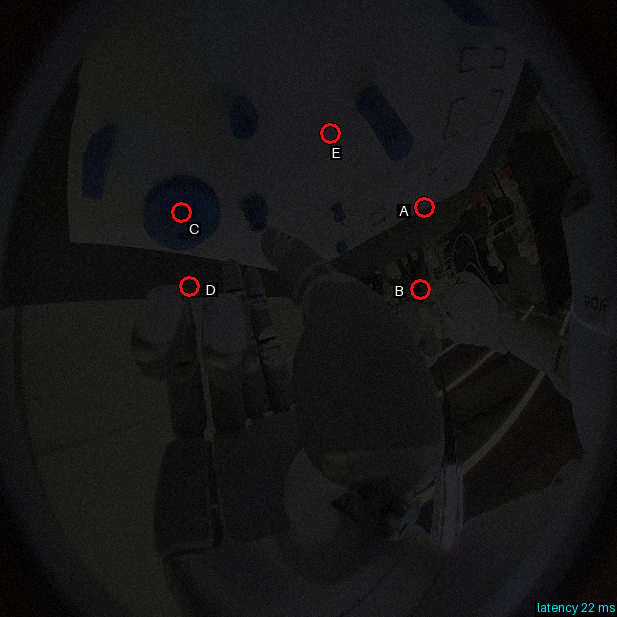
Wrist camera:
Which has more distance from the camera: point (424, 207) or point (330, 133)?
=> Point (424, 207)
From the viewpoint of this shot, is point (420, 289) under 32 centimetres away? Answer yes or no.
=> No
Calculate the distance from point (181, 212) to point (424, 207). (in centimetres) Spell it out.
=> Thirty-seven centimetres
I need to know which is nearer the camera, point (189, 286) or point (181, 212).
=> Point (181, 212)
